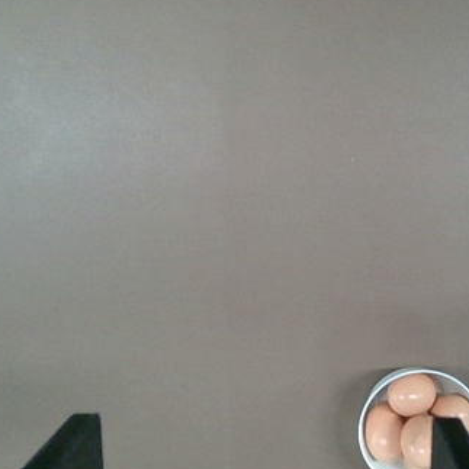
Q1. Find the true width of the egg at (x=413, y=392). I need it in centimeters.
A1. 4.5

